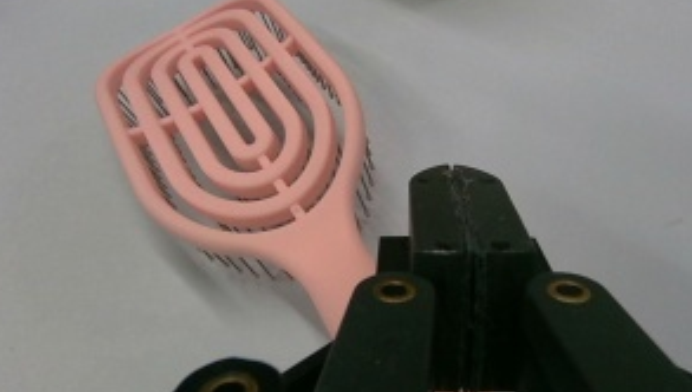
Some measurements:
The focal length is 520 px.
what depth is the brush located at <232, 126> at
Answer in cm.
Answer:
about 16.7 cm
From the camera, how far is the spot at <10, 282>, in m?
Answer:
about 0.188 m
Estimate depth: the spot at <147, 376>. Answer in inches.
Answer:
about 6.2 in
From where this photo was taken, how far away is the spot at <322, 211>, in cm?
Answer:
about 14.7 cm
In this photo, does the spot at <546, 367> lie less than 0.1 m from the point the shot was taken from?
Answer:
yes
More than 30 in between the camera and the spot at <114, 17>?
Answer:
no
